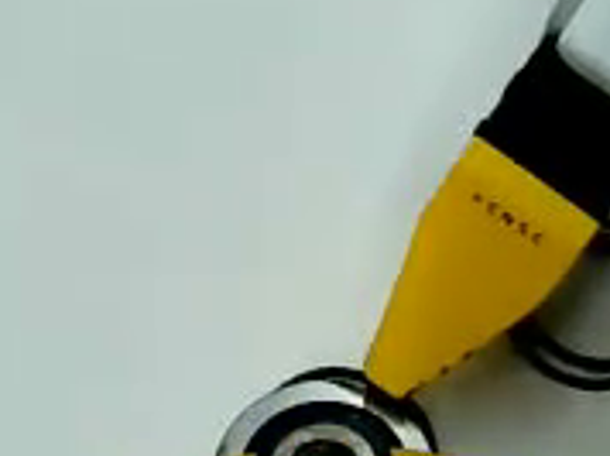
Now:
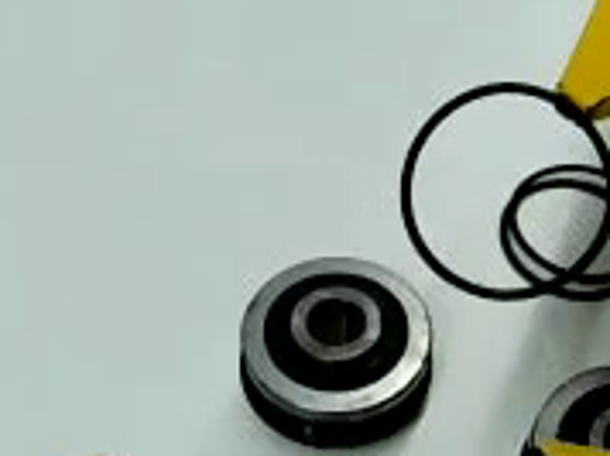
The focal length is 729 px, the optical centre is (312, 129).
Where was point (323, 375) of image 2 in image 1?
out of view
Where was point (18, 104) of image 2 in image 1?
out of view
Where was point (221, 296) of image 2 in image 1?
[184, 418]
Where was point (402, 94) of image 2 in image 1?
[375, 139]
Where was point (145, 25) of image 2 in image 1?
[75, 66]
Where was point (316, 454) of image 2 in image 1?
out of view
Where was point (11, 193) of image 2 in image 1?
out of view
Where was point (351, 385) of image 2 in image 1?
out of view
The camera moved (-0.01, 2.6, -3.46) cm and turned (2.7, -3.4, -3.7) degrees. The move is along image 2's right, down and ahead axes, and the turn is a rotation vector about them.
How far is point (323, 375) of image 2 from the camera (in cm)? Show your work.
In image 1: out of view, so can't triangulate
Depth ≈ 14.5 cm
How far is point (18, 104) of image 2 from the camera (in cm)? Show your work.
In image 1: out of view, so can't triangulate
Depth ≈ 24.6 cm
